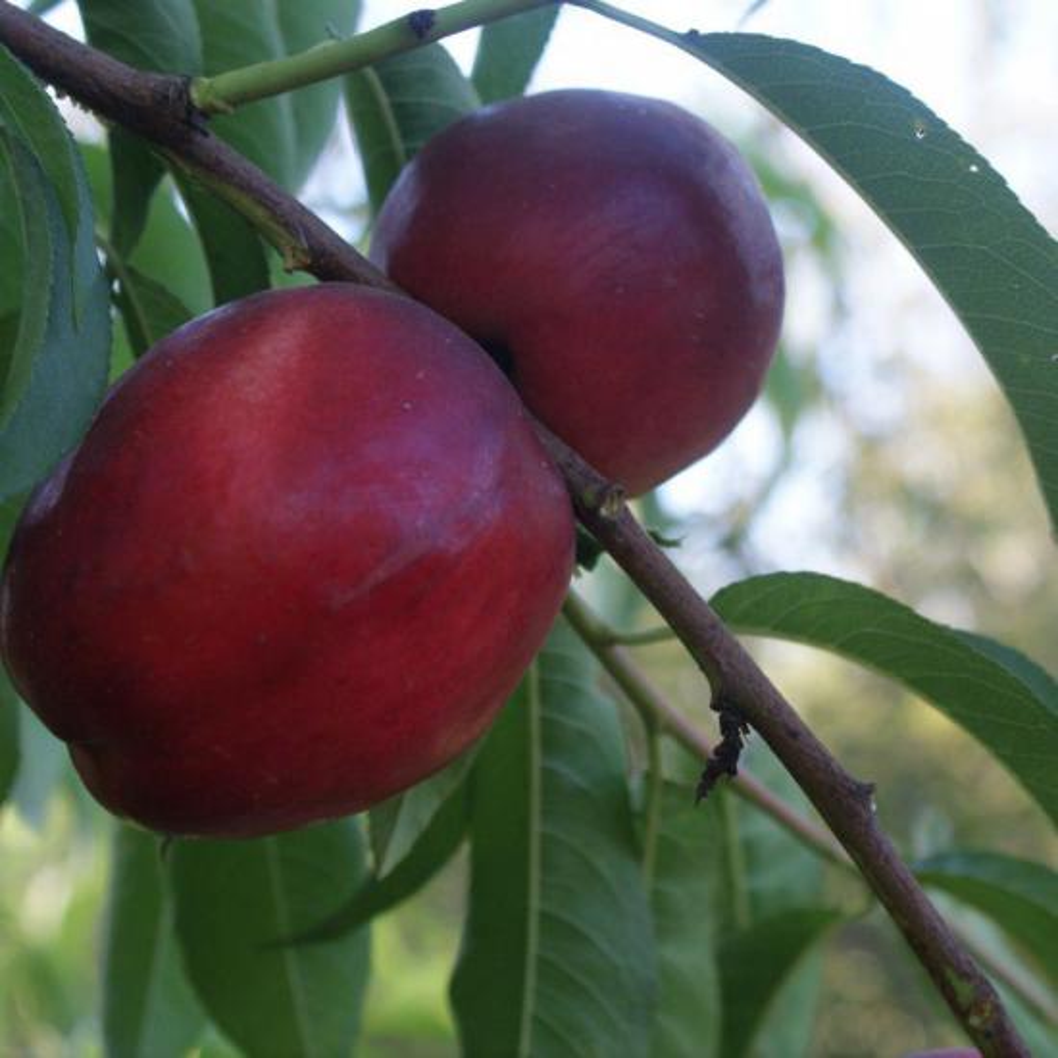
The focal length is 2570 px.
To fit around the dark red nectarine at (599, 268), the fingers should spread 5.9 centimetres.
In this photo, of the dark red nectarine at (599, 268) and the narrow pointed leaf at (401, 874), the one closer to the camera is the dark red nectarine.
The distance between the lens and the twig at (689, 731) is 44.6 centimetres.
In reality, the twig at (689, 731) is 0.4 centimetres wide.
